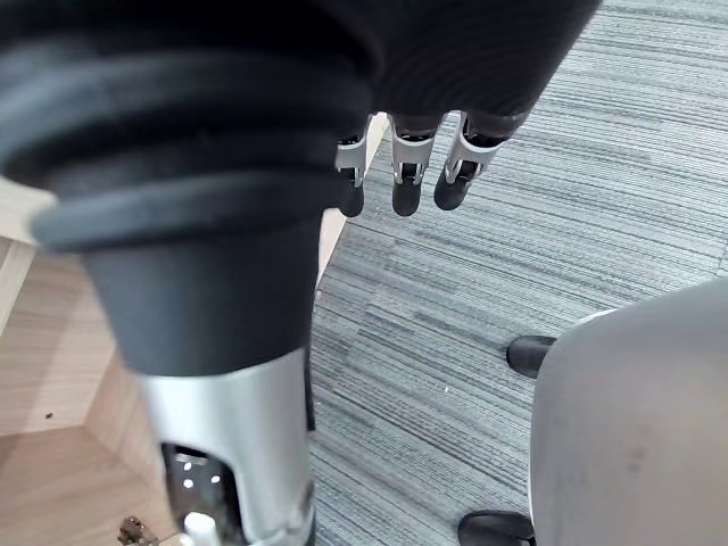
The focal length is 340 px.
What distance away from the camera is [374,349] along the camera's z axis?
0.622 m

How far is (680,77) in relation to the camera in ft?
1.716

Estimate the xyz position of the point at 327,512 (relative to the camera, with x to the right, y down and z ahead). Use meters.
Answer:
(-0.047, 0.394, 0.597)

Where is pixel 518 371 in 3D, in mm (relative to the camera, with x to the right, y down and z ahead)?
(256, 131, 533)

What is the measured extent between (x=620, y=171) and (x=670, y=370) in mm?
548

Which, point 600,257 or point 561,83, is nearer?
point 600,257

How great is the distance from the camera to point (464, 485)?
532 mm

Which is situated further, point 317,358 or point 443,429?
point 317,358

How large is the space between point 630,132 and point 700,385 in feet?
1.956

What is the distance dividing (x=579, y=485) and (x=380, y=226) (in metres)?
0.558

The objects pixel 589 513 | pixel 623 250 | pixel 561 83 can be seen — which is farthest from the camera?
pixel 561 83

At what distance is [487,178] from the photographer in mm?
606

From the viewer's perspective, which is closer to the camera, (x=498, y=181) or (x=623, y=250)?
(x=623, y=250)

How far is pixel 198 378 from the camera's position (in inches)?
2.05

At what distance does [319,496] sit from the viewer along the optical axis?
608 mm

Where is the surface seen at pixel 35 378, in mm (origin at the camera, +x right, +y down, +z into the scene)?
(-552, 158, 585)

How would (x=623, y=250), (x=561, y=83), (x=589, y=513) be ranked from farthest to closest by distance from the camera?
1. (x=561, y=83)
2. (x=623, y=250)
3. (x=589, y=513)

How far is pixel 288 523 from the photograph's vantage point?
2.43 inches

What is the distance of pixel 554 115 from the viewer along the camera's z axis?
0.584 metres

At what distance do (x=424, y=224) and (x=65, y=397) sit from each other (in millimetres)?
749

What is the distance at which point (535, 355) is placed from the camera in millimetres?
509

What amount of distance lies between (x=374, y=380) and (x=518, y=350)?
0.795 ft

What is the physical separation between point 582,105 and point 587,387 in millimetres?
613
